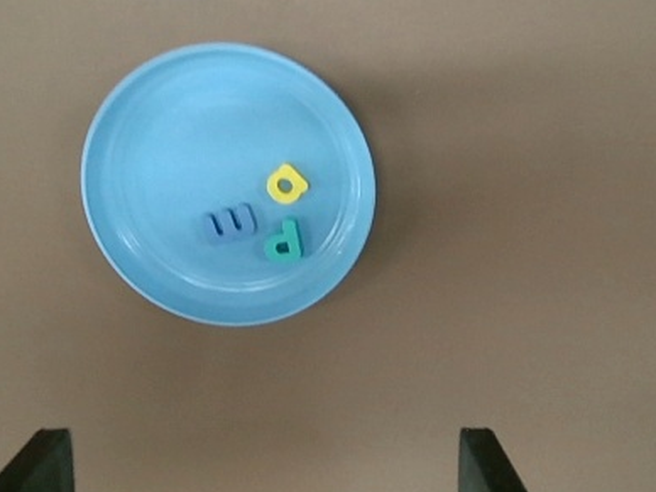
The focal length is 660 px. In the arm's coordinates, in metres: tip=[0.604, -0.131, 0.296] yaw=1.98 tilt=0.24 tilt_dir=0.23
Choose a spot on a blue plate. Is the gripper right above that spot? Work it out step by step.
Blue plate: at (190, 137)
Where the gripper would land: (312, 144)
Gap right in the image ≈ -0.084 m
Gap up in the image ≈ 0.006 m
Image right, in the arm's axes = (cos(yaw), sin(yaw)) = (cos(1.98), sin(1.98)) = (-0.398, 0.917)
Image up, in the arm's axes = (-sin(yaw), cos(yaw)) = (-0.917, -0.398)
Move = gap right * image right + gap up * image up = -0.084 * (-0.398, 0.917) + 0.006 * (-0.917, -0.398) = (0.028, -0.079) m
Goal = tip + move = (0.604, -0.131) + (0.028, -0.079) = (0.632, -0.210) m
Distance to move = sqrt(0.028^2 + (-0.079)^2) = 0.084 m
Lined up (within 0.02 m)? 0.084 >= 0.02, so no
